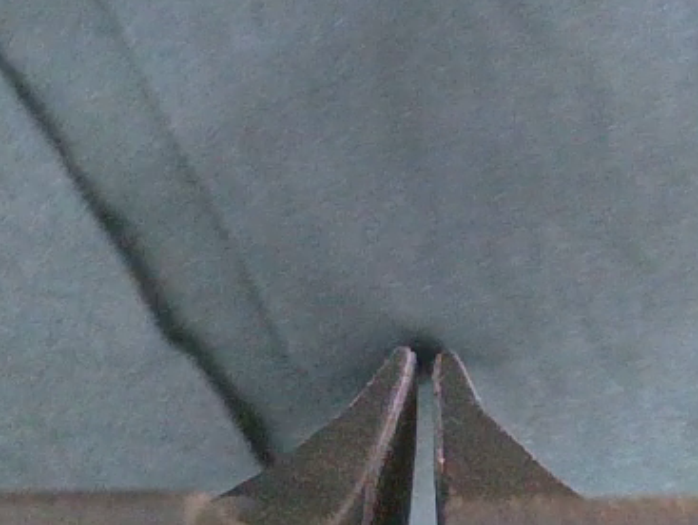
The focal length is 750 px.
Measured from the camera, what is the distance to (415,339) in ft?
0.48

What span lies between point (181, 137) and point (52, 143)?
2.0cm

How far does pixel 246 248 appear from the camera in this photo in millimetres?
134

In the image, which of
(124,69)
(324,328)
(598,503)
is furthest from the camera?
(324,328)

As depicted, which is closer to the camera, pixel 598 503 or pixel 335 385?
pixel 598 503

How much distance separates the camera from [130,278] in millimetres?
136

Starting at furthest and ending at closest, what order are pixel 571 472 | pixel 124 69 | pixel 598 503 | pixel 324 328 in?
1. pixel 571 472
2. pixel 324 328
3. pixel 124 69
4. pixel 598 503

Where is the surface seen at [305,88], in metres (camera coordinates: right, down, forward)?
(-0.007, -0.029, 0.125)

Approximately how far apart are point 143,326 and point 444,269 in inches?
2.17

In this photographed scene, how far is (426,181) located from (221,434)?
0.06 m

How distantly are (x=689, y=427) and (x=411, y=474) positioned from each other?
0.368 feet

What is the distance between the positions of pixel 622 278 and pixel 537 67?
0.05 meters

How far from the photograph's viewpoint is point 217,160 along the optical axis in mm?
128

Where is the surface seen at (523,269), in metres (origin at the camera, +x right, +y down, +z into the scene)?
(0.034, 0.001, 0.143)

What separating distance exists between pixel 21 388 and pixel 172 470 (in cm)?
3.1

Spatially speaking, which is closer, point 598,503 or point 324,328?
point 598,503

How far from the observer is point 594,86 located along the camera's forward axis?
0.13 m

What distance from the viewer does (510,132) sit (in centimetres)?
13.3

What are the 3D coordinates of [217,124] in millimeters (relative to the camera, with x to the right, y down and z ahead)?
(-21, -22, 126)

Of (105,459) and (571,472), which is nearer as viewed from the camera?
(105,459)

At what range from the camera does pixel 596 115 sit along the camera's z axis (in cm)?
13.4

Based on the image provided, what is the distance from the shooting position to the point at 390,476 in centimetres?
8.5

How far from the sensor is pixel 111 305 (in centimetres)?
13.7
